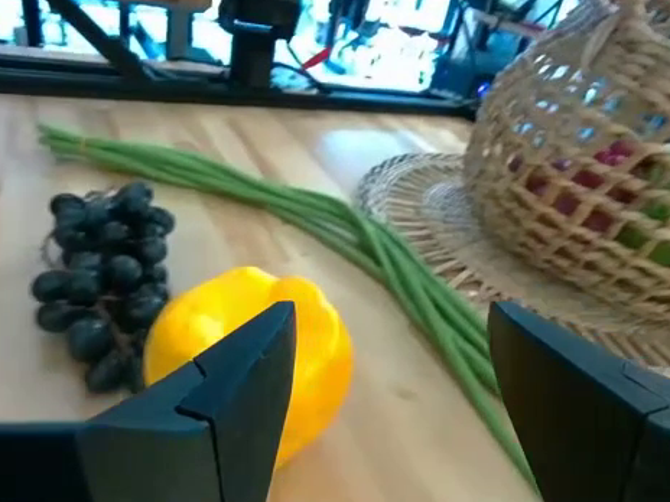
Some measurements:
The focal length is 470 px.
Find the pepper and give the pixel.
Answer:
(x=319, y=357)
